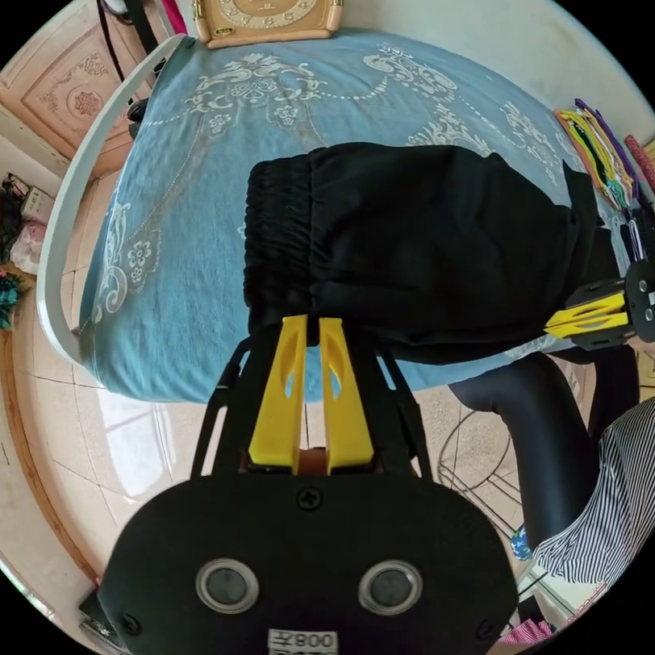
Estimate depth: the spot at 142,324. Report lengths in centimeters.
24.9 cm
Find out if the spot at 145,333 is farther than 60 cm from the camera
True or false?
false
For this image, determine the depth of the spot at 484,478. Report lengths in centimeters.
87.5 cm
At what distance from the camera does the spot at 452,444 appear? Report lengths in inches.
34.5 in
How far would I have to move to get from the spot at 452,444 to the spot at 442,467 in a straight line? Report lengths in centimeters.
12.4 cm
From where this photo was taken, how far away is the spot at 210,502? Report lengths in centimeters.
4.2 cm
